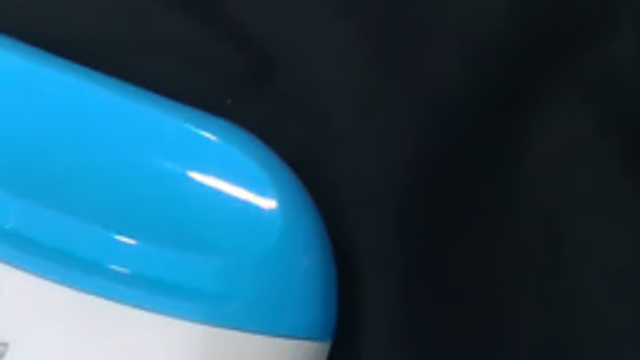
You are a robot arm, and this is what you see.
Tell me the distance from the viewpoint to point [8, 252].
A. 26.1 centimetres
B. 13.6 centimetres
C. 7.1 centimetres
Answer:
A
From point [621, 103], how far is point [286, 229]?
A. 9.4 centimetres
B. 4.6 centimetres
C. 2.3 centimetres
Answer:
A
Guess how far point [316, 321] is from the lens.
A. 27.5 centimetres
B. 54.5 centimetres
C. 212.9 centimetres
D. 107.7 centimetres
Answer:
A
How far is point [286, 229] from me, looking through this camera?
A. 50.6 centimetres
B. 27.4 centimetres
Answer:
B
